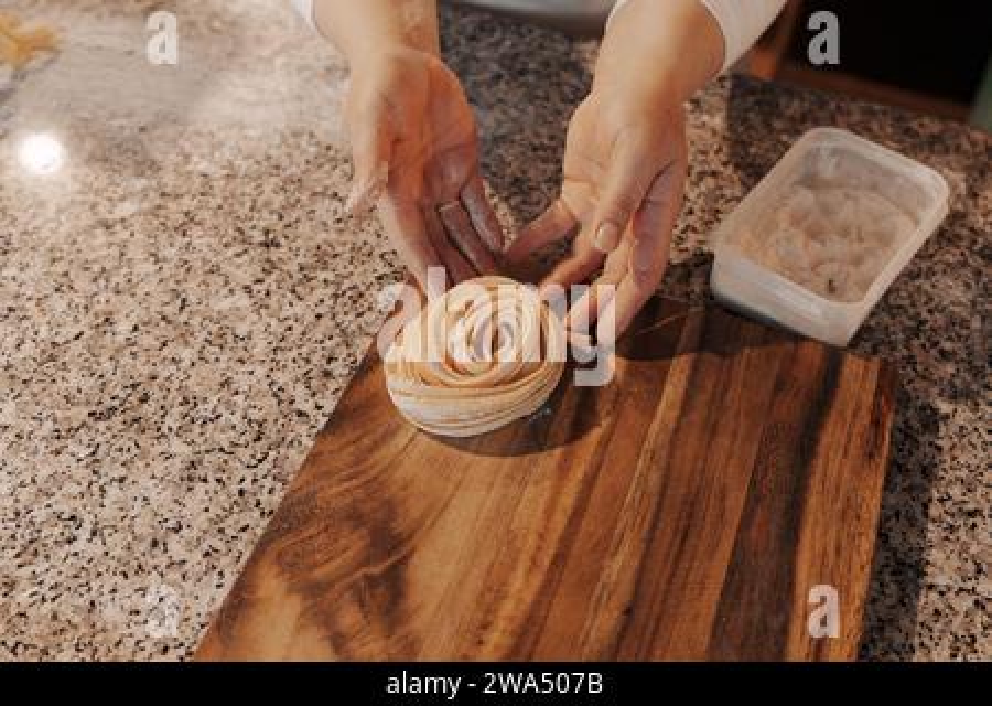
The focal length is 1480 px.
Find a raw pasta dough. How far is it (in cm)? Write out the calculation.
Pixel: (477, 358)
Opposite edges: (393, 402), (556, 316)
Span in pixels = sqrt((556 - 393)**2 + (402 - 316)**2) = 184 px
Physical span ~ 10.9 cm
Depth = focal length * physical span / span in pixels = 1480 * 10.9 / 184 = 87.7 cm
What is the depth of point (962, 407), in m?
0.922
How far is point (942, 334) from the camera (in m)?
0.955
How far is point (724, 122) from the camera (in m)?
1.078
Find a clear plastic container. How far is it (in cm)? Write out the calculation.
Pixel: (834, 179)
Opposite edges: (726, 303), (920, 164)
Span in pixels = sqrt((920 - 726)**2 + (303 - 164)**2) = 239 px
Physical span ~ 15.1 cm
Depth = focal length * physical span / span in pixels = 1480 * 15.1 / 239 = 93.5 cm
